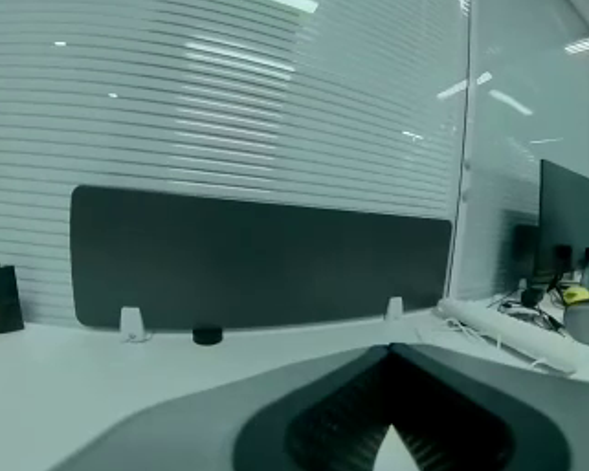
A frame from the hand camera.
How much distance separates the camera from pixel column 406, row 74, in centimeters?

roughly 56.7 cm

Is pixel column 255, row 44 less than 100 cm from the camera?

yes

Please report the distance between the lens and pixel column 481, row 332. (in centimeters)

roughly 49.4 cm

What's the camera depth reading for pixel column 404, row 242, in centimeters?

roughly 59.4 cm

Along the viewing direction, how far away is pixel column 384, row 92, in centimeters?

roughly 56.2 cm

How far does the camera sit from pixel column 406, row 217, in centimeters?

roughly 58.5 cm

